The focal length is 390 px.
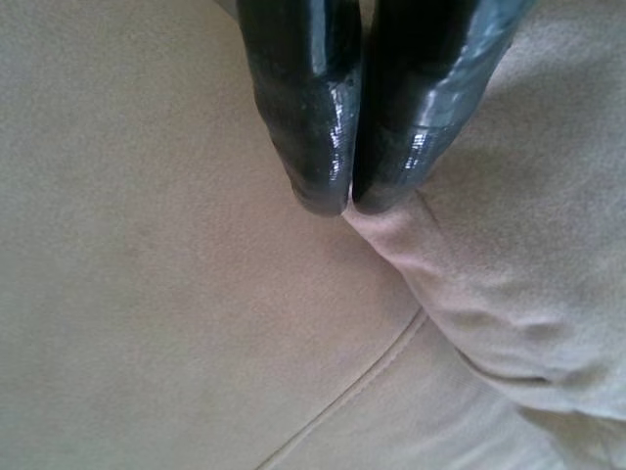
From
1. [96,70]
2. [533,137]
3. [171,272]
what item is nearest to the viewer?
[533,137]

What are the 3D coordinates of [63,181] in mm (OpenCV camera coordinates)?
(-96, -22, 150)

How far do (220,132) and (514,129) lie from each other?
9.6 centimetres

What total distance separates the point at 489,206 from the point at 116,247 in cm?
14.1

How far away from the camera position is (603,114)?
0.095 m

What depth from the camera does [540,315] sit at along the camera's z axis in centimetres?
12.2

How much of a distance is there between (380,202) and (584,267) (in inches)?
2.60

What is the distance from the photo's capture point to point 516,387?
17.9cm

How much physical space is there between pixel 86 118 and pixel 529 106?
0.141m

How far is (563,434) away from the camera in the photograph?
0.641 feet

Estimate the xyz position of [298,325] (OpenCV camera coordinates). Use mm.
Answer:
(-6, 39, 179)

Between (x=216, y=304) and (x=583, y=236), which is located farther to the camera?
(x=216, y=304)

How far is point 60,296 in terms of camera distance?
0.171 m

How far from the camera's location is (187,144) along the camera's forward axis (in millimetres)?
144

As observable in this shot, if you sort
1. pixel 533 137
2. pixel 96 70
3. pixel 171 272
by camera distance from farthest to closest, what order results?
pixel 171 272 > pixel 96 70 > pixel 533 137

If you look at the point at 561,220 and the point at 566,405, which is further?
the point at 566,405

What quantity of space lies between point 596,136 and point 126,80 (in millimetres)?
142

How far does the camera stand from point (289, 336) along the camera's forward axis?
183mm

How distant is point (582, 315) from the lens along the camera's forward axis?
0.117 meters

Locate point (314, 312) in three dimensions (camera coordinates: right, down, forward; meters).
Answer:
(0.001, 0.032, 0.173)

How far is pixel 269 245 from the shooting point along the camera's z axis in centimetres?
16.3

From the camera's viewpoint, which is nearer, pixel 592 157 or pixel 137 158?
pixel 592 157

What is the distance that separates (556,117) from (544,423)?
169 mm
